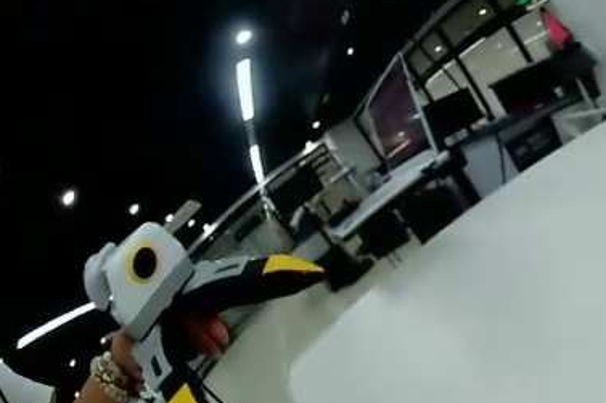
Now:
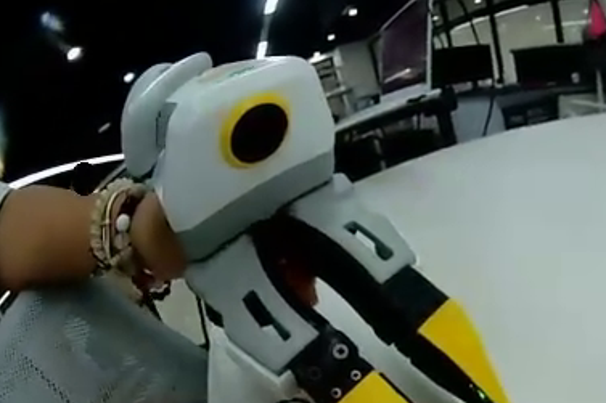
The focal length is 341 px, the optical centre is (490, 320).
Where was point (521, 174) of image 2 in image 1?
[556, 214]
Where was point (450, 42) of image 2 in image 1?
[430, 96]
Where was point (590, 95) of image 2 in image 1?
[580, 104]
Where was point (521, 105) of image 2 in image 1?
[520, 135]
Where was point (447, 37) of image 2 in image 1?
[425, 92]
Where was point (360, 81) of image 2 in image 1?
[360, 157]
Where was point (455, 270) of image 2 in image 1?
[534, 337]
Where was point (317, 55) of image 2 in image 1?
[309, 145]
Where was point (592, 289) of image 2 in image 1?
out of view
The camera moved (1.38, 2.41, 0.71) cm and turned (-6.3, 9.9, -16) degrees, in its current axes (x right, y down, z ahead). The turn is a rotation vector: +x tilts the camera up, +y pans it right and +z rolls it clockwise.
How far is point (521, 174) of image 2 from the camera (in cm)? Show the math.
Same point in image 1: (556, 214)
Lens distortion: too large to triangulate
Depth ≈ 40.0 cm
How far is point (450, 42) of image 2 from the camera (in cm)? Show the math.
Same point in image 1: (430, 96)
Lens distortion: too large to triangulate
Depth ≈ 323.7 cm
